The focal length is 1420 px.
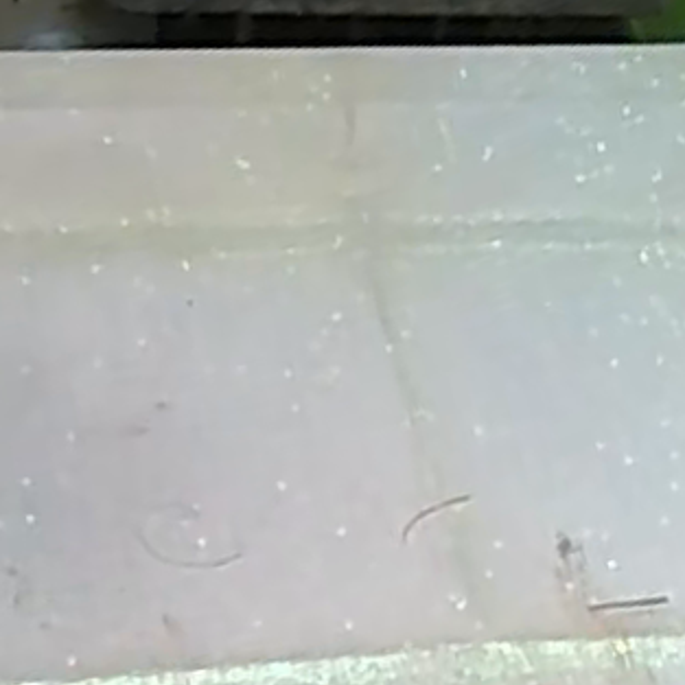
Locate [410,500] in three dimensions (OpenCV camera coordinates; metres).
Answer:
(0.032, 0.074, 0.668)

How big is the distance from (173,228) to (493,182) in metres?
0.183

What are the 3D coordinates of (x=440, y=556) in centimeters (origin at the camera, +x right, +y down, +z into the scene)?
(4.5, 9.8, 65.1)

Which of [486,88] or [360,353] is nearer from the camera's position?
[360,353]

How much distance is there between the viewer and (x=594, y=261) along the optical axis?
2.582ft

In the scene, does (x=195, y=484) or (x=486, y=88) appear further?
(x=486, y=88)

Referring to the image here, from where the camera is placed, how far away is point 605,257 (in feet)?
2.590

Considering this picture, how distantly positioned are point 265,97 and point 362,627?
0.352 m

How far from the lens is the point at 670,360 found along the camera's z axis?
2.427 ft

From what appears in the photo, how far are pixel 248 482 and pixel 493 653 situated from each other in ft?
0.456

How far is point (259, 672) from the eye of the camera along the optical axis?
1.958 feet

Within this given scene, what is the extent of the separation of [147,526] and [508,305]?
0.236 m

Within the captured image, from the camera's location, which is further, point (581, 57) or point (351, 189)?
point (581, 57)

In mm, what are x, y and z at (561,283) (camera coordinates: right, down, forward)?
(116, -31, 775)

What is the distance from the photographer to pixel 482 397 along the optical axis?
716mm

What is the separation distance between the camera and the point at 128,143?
0.819 meters

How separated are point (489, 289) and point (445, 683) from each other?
0.240m

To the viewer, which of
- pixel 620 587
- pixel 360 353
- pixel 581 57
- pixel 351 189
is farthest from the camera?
pixel 581 57

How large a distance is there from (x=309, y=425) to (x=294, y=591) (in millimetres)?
98

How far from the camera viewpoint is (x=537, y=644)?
24.41 inches

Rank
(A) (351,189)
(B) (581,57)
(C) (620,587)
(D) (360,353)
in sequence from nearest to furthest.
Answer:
(C) (620,587) < (D) (360,353) < (A) (351,189) < (B) (581,57)

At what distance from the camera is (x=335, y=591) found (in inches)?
24.82

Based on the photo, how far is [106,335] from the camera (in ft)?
2.343
